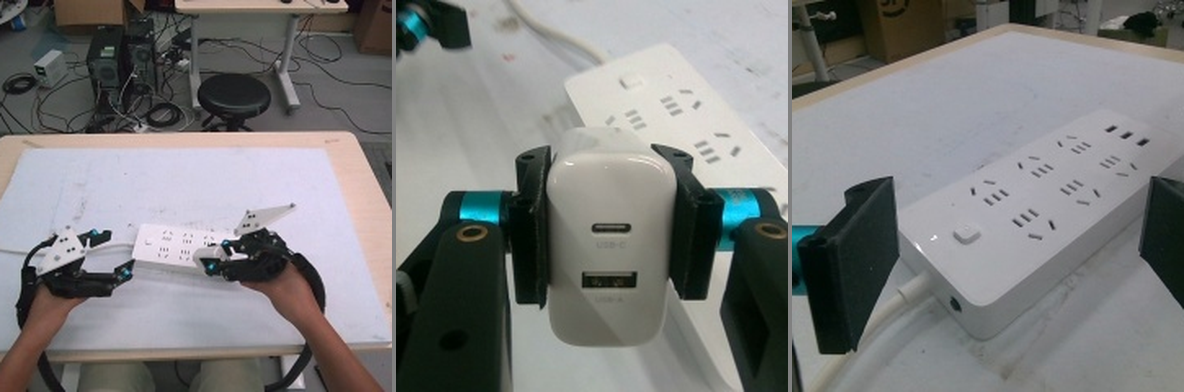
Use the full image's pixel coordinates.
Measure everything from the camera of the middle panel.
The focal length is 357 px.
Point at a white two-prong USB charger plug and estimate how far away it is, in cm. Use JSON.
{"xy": [610, 245], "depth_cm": 9.5}
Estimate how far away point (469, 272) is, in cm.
6.4
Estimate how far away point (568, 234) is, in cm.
9.6
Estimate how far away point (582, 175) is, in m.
0.090
